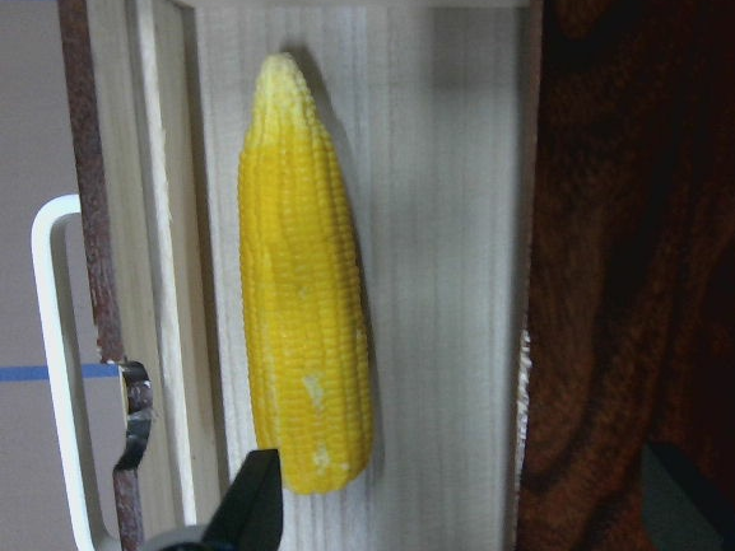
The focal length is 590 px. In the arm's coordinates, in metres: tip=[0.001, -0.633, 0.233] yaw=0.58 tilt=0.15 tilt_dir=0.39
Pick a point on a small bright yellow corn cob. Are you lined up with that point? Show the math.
Small bright yellow corn cob: pixel (303, 321)
Going straight down, the gripper lands at: (401, 334)
Error right in the image ≈ -0.043 m
Error up in the image ≈ 0.020 m
Image right, in the arm's axes = (cos(yaw), sin(yaw)) = (cos(0.58), sin(0.58)) = (0.836, 0.548)
Image up, in the arm's axes = (-sin(yaw), cos(yaw)) = (-0.548, 0.836)
Move = error right × image right + error up × image up = -0.043 × (0.836, 0.548) + 0.020 × (-0.548, 0.836) = (-0.047, -0.007) m
Target = tip + move = (0.001, -0.633) + (-0.047, -0.007) = (-0.046, -0.640) m
Length of the move = √((-0.047)² + (-0.007)²) = 0.048 m
Lined up (within 0.02 m)? 0.048 ≥ 0.02, so no
